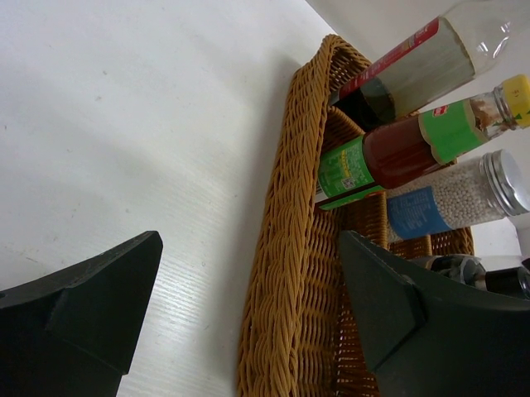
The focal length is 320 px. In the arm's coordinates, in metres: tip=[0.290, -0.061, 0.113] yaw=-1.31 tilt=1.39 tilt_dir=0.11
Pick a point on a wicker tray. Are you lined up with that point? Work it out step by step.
Wicker tray: pixel (295, 341)
Going straight down, the gripper lands at: (160, 278)
Offset right in the image ≈ 0.066 m
Offset up in the image ≈ -0.040 m
Image right, in the arm's axes = (cos(yaw), sin(yaw)) = (cos(-1.31), sin(-1.31)) = (0.258, -0.966)
Image up, in the arm's axes = (-sin(yaw), cos(yaw)) = (0.966, 0.258)
Move = offset right × image right + offset up × image up = 0.066 × (0.258, -0.966) + (-0.040) × (0.966, 0.258) = (-0.022, -0.074) m
Goal = tip + move = (0.290, -0.061) + (-0.022, -0.074) = (0.268, -0.135) m
Distance to move = √((-0.022)² + (-0.074)²) = 0.077 m
Lined up (within 0.02 m)? 0.077 ≥ 0.02, so no
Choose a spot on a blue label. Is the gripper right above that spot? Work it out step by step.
Blue label: pixel (415, 217)
Going straight down, the gripper lands at: (160, 278)
Offset right in the image ≈ 0.214 m
Offset up in the image ≈ 0.074 m
Image right, in the arm's axes = (cos(yaw), sin(yaw)) = (cos(-1.31), sin(-1.31)) = (0.258, -0.966)
Image up, in the arm's axes = (-sin(yaw), cos(yaw)) = (0.966, 0.258)
Move = offset right × image right + offset up × image up = 0.214 × (0.258, -0.966) + 0.074 × (0.966, 0.258) = (0.127, -0.188) m
Goal = tip + move = (0.290, -0.061) + (0.127, -0.188) = (0.417, -0.249) m
Distance to move = √(0.127² + (-0.188)²) = 0.227 m
Lined up (within 0.02 m)? 0.227 ≥ 0.02, so no
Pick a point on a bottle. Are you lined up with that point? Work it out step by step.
Bottle: pixel (459, 45)
Going straight down, the gripper lands at: (160, 278)
Offset right in the image ≈ 0.155 m
Offset up in the image ≈ 0.179 m
Image right, in the arm's axes = (cos(yaw), sin(yaw)) = (cos(-1.31), sin(-1.31)) = (0.258, -0.966)
Image up, in the arm's axes = (-sin(yaw), cos(yaw)) = (0.966, 0.258)
Move = offset right × image right + offset up × image up = 0.155 × (0.258, -0.966) + 0.179 × (0.966, 0.258) = (0.213, -0.104) m
Goal = tip + move = (0.290, -0.061) + (0.213, -0.104) = (0.503, -0.165) m
Distance to move = √(0.213² + (-0.104)²) = 0.237 m
Lined up (within 0.02 m)? 0.237 ≥ 0.02, so no
